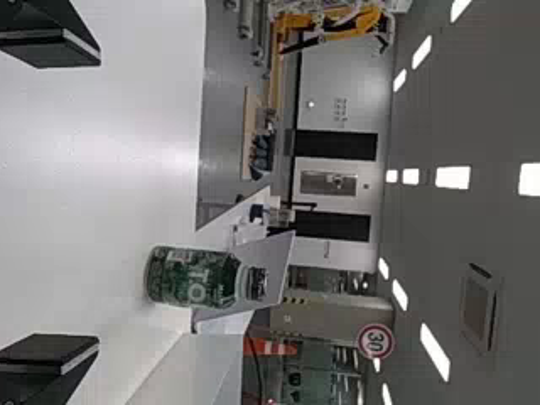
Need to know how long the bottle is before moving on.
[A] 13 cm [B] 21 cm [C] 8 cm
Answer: [A] 13 cm
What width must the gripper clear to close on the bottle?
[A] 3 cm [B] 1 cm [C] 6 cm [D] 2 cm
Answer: [C] 6 cm
